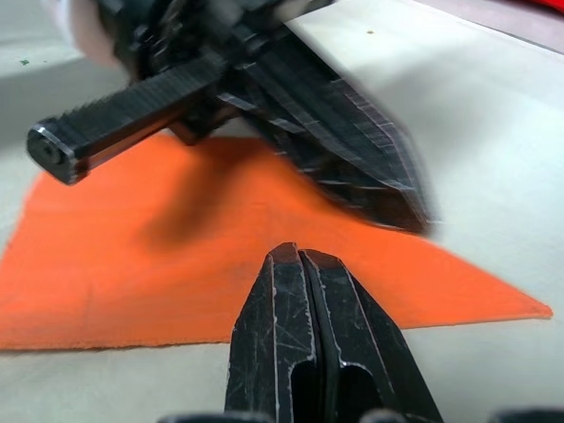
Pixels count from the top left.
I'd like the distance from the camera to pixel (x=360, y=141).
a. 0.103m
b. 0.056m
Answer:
a. 0.103m
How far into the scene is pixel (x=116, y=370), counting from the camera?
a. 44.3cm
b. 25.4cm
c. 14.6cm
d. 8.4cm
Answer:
d. 8.4cm
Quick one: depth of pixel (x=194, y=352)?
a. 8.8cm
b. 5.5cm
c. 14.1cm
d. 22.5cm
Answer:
a. 8.8cm
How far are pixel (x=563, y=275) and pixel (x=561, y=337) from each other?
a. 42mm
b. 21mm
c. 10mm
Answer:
b. 21mm
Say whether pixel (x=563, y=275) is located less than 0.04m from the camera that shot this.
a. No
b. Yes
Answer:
a. No
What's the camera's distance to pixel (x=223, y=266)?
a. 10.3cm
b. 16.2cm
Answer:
a. 10.3cm
